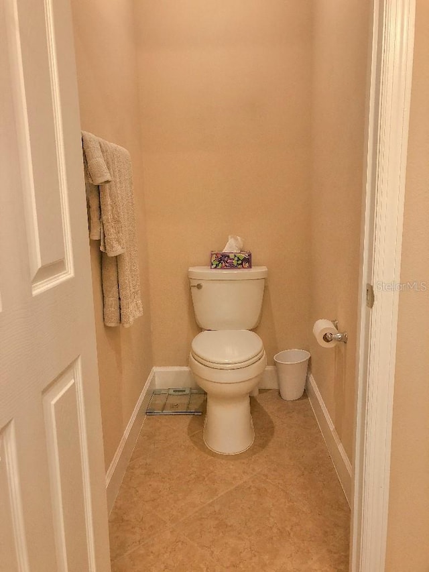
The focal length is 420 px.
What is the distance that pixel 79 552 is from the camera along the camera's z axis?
0.95 meters

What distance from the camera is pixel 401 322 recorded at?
102 cm

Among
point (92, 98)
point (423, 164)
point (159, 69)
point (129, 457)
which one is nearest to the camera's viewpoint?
point (423, 164)

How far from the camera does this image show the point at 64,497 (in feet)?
2.86

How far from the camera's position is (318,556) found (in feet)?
4.69

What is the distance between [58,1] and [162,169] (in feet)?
5.20

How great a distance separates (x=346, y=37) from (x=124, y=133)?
104 centimetres

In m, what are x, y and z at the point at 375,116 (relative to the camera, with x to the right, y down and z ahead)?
(0.36, -0.38, 0.95)

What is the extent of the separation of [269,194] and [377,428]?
166cm

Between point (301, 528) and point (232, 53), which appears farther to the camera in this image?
point (232, 53)

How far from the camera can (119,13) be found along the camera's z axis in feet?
6.54

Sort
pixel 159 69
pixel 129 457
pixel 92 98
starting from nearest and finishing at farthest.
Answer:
pixel 92 98 < pixel 129 457 < pixel 159 69

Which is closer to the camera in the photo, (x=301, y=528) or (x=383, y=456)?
(x=383, y=456)

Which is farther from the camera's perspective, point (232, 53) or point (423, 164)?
point (232, 53)

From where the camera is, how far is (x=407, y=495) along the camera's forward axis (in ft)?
3.58

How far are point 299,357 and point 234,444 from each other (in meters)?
0.77

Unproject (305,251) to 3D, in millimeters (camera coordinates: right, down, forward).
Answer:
(539, -203, 2520)

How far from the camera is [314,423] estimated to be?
89.3 inches

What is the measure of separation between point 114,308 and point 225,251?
3.22 feet

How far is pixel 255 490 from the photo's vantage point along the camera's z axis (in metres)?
1.76

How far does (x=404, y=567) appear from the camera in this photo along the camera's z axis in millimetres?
1119

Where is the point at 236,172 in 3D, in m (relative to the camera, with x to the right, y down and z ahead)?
(0.13, -0.65, 2.45)

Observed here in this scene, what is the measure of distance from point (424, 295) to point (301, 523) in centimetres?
104
